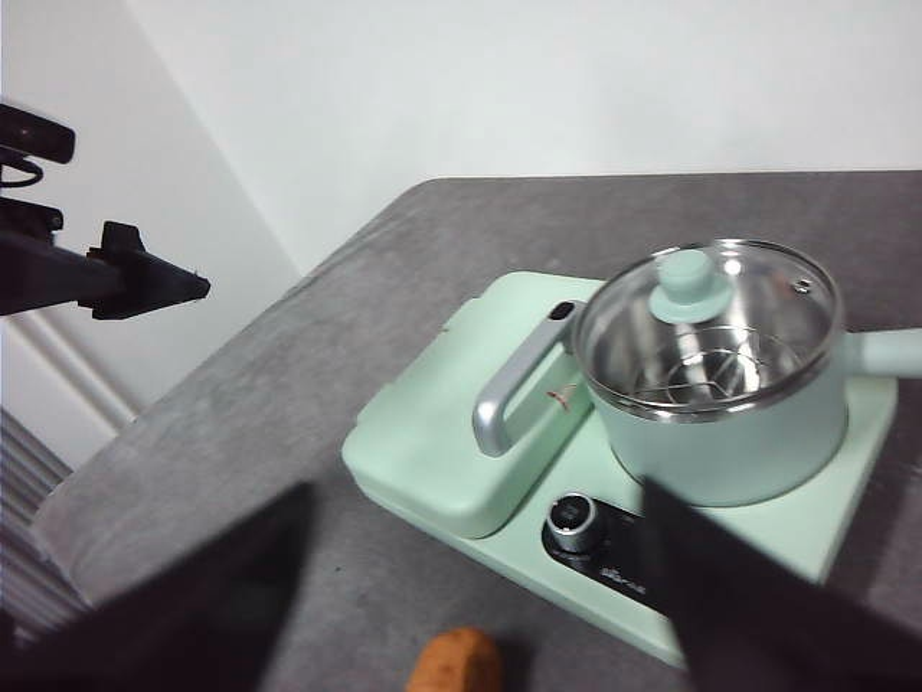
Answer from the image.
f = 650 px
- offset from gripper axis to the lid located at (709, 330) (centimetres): right by 14 and down by 6
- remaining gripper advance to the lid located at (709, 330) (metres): 0.27
